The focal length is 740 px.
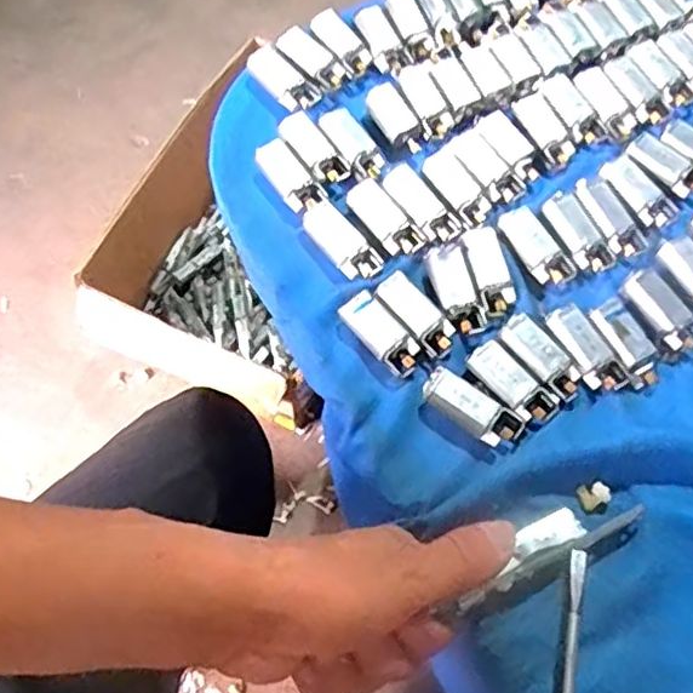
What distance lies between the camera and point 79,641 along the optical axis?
26.6 centimetres

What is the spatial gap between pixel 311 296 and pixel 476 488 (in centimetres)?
12.8

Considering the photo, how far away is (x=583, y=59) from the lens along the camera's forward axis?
431 mm

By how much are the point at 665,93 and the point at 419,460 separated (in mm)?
260

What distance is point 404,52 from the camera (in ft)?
1.416

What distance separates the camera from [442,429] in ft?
1.175

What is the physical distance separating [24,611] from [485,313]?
243 millimetres

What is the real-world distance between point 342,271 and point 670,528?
198 mm

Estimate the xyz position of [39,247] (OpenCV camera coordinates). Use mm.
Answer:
(-472, -152, 1132)

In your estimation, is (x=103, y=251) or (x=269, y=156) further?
(x=103, y=251)

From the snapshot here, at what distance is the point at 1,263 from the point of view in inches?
43.93

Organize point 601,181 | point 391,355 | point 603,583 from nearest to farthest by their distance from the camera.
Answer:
point 603,583 < point 391,355 < point 601,181

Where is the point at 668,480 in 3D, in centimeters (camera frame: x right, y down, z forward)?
(15.1, 6.3, 34.6)

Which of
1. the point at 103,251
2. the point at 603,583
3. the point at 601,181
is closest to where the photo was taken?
the point at 603,583

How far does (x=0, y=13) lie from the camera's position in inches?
49.25

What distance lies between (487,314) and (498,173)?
83mm

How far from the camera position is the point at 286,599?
10.55 inches

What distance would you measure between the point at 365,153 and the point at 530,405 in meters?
0.162

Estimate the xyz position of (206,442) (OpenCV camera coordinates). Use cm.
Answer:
(-9.7, 6.7, 51.0)

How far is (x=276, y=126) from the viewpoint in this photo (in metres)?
0.413

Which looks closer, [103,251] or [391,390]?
[391,390]

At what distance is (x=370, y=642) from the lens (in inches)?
11.40

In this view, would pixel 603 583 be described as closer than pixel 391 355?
Yes
